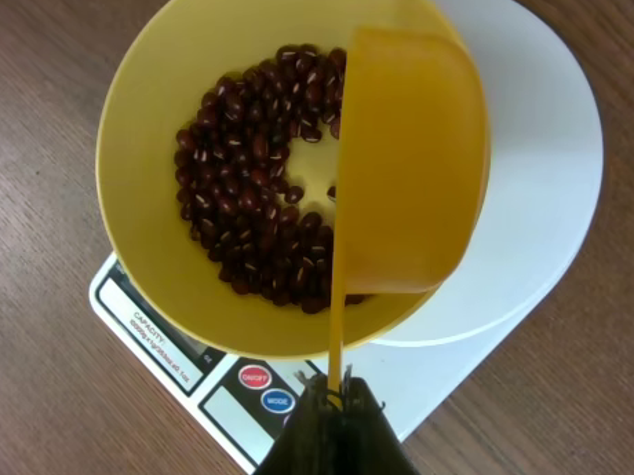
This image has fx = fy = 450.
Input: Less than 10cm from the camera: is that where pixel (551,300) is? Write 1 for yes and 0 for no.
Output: 0
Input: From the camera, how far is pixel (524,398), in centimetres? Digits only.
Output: 19.1
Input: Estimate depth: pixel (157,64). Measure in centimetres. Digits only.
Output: 15.1
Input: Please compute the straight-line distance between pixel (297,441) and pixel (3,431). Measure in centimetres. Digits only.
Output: 25.8
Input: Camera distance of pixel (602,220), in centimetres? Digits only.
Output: 18.6
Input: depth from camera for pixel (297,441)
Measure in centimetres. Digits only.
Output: 6.6
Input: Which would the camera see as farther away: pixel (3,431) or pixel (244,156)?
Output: pixel (3,431)
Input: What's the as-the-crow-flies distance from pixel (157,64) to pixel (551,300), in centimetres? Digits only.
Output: 18.2
